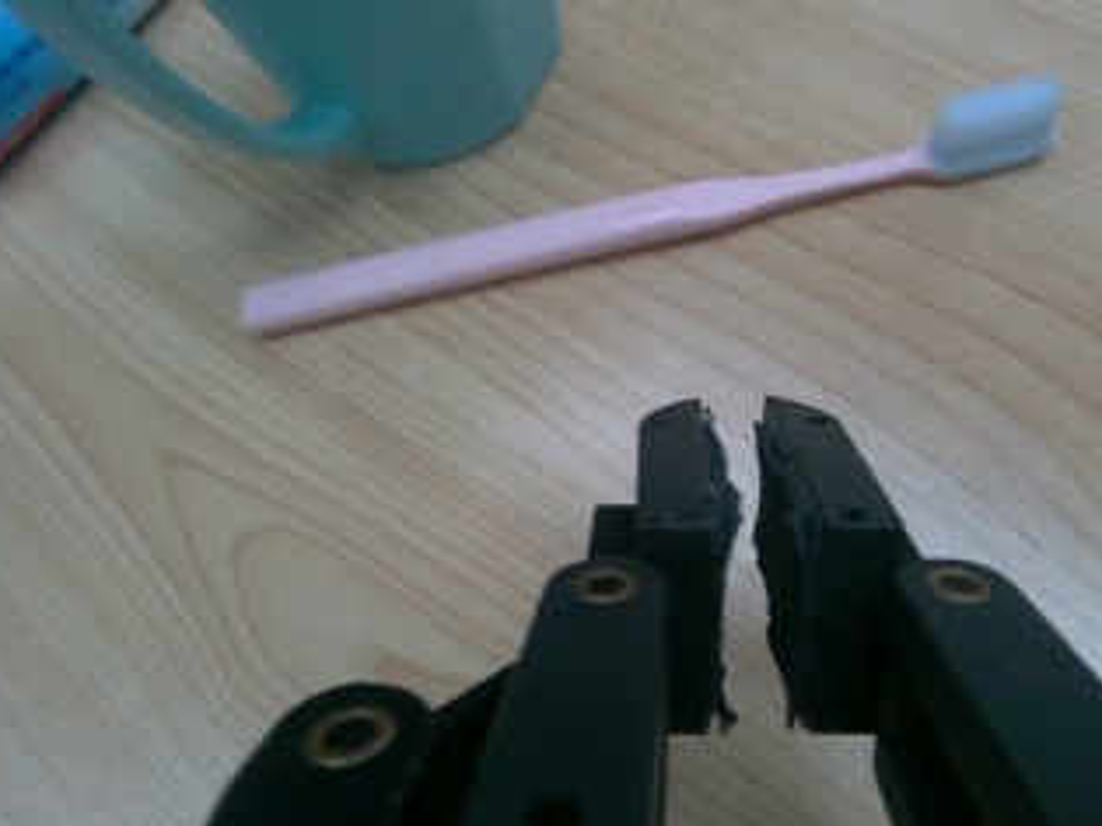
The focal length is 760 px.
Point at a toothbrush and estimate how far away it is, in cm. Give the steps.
Pixel: (995, 124)
Endpoints: (248, 328), (1053, 113)
Apparent span = sqrt((1053 - 248)^2 + (328 - 113)^2) = 833 px
Real span: about 18.4 cm
Depth = focal length * real span / apparent span = 760 * 18.4 / 833 = 16.8 cm
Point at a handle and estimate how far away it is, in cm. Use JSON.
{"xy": [320, 131], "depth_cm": 16.7}
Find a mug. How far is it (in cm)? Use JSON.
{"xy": [407, 78], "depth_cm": 16.7}
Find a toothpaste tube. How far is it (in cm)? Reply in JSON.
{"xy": [1, 82], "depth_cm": 20.2}
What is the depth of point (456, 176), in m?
0.19
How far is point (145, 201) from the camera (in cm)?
20.1
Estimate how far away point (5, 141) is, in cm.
20.9
